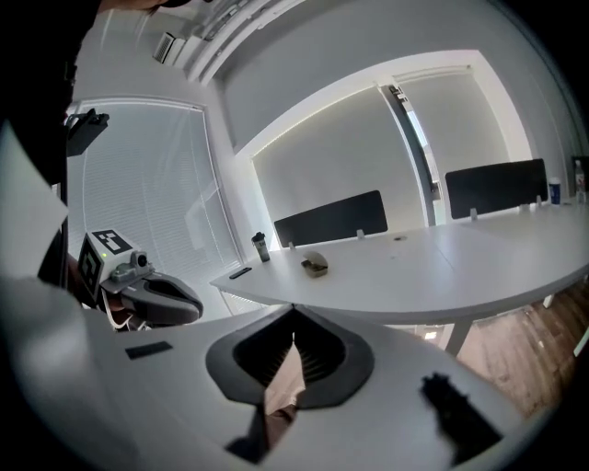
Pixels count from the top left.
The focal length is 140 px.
**Question:** How far is the case at 316,265 from me, looking through this camera? Use cm.
**Answer:** 53.9 cm

**Question:** How far back from the lens is pixel 262,258? Use cm.
**Answer:** 97.2 cm

**Question:** Less than 270 cm between the lens and pixel 243,153? (yes/no)
**Answer:** yes

**Question:** How far into the scene is pixel 236,174, counting from the camera? Use cm.
**Answer:** 121.4 cm

**Question:** Checking: how far is pixel 316,150 from my camera right now? Use cm.
**Answer:** 97.7 cm

**Question:** Guess how far pixel 359,198 is from the lens. Use cm.
**Answer:** 72.9 cm

